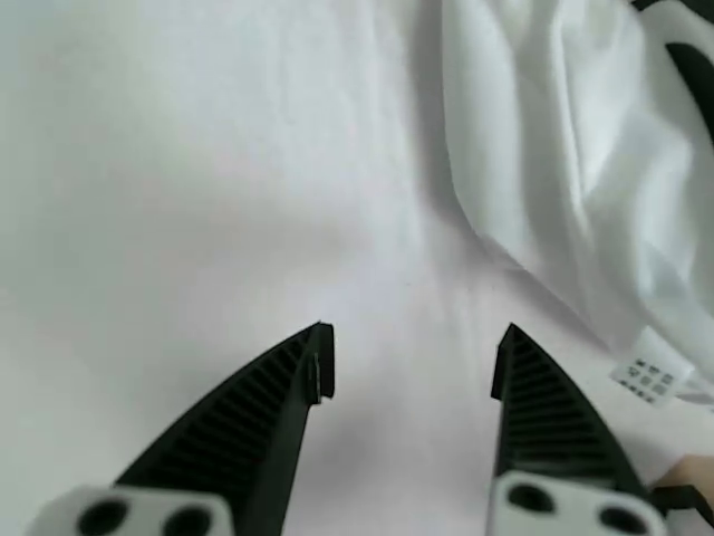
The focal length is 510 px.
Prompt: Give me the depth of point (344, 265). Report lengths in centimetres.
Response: 18.8 centimetres.

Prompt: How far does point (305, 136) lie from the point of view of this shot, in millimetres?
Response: 176 millimetres.

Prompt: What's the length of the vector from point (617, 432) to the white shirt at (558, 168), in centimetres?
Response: 10.3 centimetres.

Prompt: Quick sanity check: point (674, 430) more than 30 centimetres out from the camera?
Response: No.

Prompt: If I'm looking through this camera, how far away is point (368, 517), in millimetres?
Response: 219 millimetres.

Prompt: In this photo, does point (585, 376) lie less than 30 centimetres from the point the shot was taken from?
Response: Yes.

